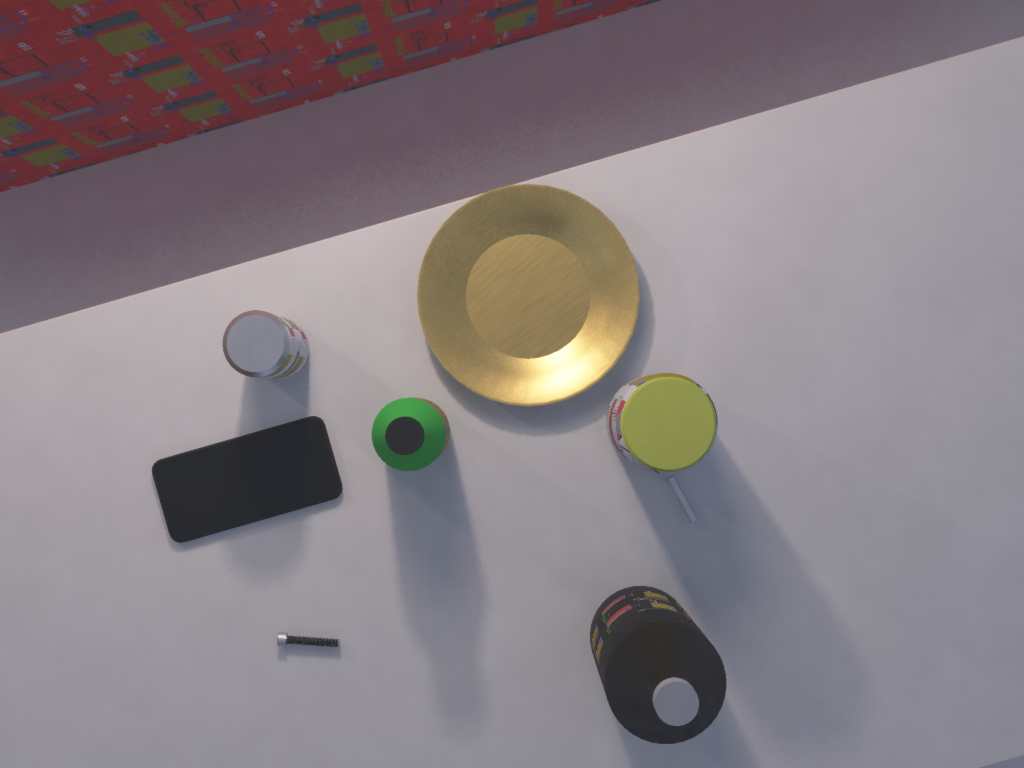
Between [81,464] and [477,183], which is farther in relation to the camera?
[477,183]

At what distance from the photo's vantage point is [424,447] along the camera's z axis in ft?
4.210

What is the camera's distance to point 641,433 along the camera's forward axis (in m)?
1.259

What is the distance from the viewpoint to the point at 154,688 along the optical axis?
1410 millimetres

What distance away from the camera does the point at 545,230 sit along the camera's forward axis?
4.618 ft

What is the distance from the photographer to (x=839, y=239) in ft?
4.639

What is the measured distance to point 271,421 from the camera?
4.634 ft

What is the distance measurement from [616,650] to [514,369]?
0.315m

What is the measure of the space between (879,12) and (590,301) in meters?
1.027

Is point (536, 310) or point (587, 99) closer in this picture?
point (536, 310)

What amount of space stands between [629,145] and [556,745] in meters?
1.046

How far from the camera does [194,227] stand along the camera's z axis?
222.7 centimetres

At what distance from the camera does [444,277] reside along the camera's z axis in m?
1.400

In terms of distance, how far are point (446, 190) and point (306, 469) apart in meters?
0.895

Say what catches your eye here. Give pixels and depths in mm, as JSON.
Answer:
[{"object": "jar", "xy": [662, 423], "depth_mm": 1259}, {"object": "bottle", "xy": [410, 433], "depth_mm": 1259}]

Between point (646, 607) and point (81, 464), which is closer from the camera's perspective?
point (646, 607)

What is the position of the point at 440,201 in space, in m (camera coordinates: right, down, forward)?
(-0.098, -0.250, 2.227)

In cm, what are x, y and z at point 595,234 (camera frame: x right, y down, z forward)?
(7.2, -12.8, 139.8)
